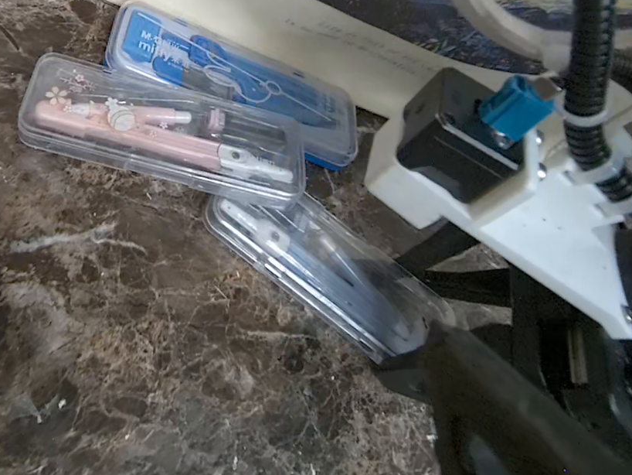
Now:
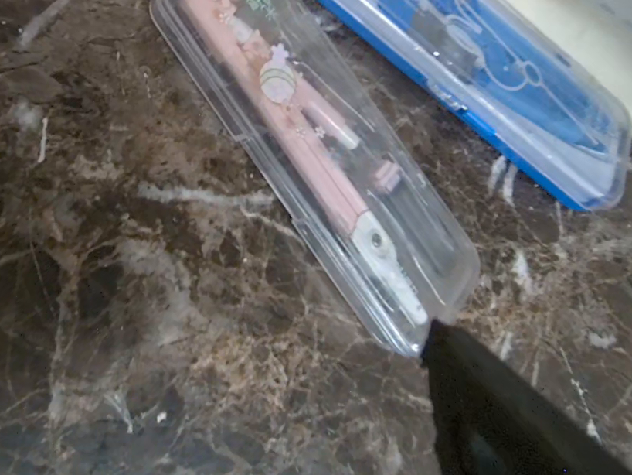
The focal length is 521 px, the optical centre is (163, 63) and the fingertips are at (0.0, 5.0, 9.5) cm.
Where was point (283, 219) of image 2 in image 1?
[125, 236]
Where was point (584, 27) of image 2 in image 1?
[300, 46]
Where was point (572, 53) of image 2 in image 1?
[301, 66]
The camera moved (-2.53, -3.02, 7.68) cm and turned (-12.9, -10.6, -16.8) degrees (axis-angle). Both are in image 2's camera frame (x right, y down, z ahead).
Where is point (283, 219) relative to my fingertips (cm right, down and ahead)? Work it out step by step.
In image 1: (125, 236)
Lens distortion: small
Without the rotation = (125, 236) rotated by (12.9, 10.6, 16.8) degrees = (191, 110)
Disparity in y = 110 - 219 = -109 px
Pixels from centre = 110 - 63 = 47 px
Depth = (focal length * move down - pixels from centre * move ahead) / disparity = (521 * (-3.02) - 47 * 7.68) / (-109) = (-1573.42 - 360.96) / (-109) = -1934.38 / (-109) = 17.7 cm
Right of the camera ~ 4.1 cm
Down from the camera ~ 4.9 cm
From the fingertips = (right, down, depth) - fingertips = (4.1, 4.9, 17.7) - (0.0, 5.0, 9.5) = (4.1, -0.1, 8.2) cm
Is that point where the fingertips would close? no
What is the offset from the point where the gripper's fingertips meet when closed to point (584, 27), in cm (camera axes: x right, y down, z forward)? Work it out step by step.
In image 1: (300, 46)
Lens distortion: small
Without the rotation = (300, 46) rotated by (12.9, 10.6, 16.8) degrees = (431, -18)
Disparity in x = 431 - 584 = -153 px
Pixels from centre = 431 - 163 = 268 px
Depth = (focal length * move right - pixels from centre * move ahead) / disparity = (521 * (-2.53) - 268 * 7.68) / (-153) = (-1318.13 - 2058.24) / (-153) = -3376.37 / (-153) = 22.1 cm
Right of the camera = (x - centre x) * depth / focal length = (584 - 163) * 22.1 / 521 = 17.9 cm
Down from the camera = (y - centre y) * depth / focal length = (27 - 63) * 22.1 / 521 = -1.5 cm
From the fingertips = (right, down, depth) - fingertips = (17.9, -1.5, 22.1) - (0.0, 5.0, 9.5) = (17.9, -6.5, 12.6) cm
Is that point where the fingertips would close? no
